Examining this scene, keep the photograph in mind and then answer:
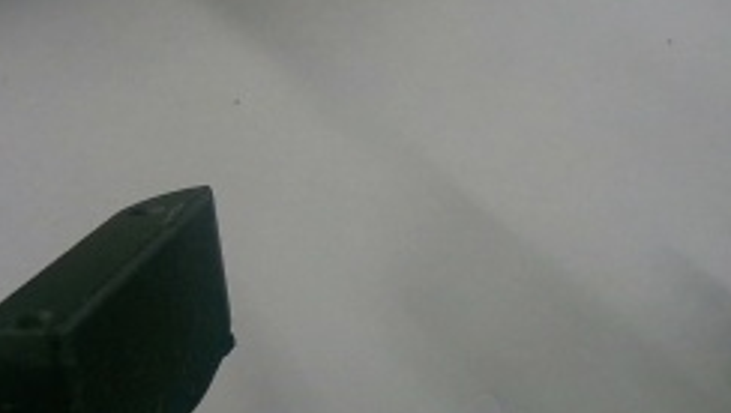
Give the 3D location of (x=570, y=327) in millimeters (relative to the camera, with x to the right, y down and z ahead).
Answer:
(40, 23, 121)

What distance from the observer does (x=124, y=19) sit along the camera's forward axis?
224 millimetres

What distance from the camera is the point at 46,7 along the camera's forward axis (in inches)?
9.67

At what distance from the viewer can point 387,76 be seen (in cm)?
16.9

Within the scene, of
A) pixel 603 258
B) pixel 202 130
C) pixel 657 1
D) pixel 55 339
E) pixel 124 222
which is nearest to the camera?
pixel 55 339

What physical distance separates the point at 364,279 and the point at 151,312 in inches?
2.72

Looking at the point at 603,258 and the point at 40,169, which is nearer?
the point at 603,258

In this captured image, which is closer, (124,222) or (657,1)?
(124,222)

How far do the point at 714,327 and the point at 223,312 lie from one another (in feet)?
0.277

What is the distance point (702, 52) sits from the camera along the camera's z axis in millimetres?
136

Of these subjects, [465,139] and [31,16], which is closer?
[465,139]

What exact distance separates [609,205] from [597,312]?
23mm

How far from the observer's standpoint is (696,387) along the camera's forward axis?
106 millimetres

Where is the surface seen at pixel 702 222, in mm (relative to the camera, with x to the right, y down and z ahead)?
(66, 3, 119)

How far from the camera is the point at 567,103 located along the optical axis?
0.472 ft

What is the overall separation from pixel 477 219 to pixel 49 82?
0.511 ft

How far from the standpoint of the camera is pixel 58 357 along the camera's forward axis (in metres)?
0.066

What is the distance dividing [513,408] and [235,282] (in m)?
0.073

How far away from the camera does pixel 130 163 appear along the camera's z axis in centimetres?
19.1

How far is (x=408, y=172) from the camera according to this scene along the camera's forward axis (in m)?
0.153

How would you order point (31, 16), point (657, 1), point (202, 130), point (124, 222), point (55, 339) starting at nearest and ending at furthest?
point (55, 339), point (124, 222), point (657, 1), point (202, 130), point (31, 16)

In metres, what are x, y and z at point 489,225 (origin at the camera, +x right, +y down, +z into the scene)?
(0.027, 0.004, 0.138)

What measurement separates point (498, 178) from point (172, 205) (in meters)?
0.074
